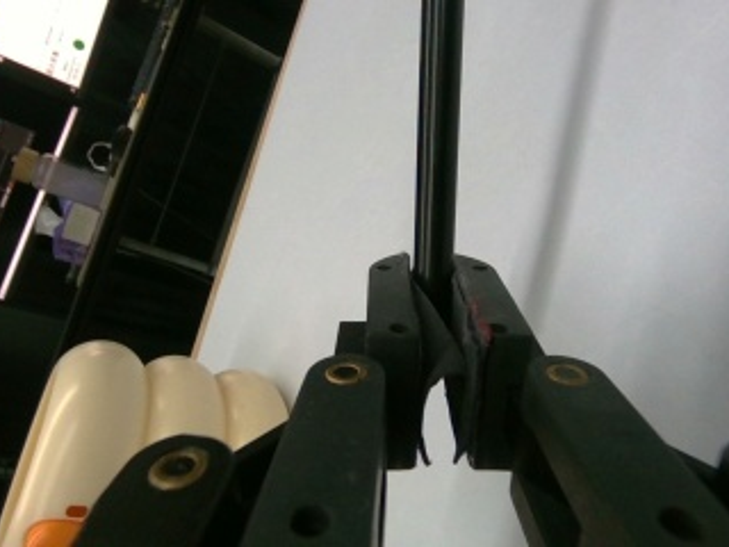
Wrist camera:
Comparing how far the point at column 94, row 112 and the point at column 14, row 525 are from the camera, the nearer is the point at column 14, row 525.
From the viewpoint of this photo, the point at column 313, row 133 is 32.8 cm away.
In terms of distance to the camera, between the point at column 19, row 399 and the point at column 536, row 112 the larger belongs to the point at column 19, row 399.
The distance between the camera and the point at column 115, row 44 comes out to 153.5 cm.
Judging by eye, the point at column 670, row 477 is 5.1 cm from the camera.
Straight-line distance, the point at column 19, row 399 to the point at column 536, row 112: 181.6 cm.
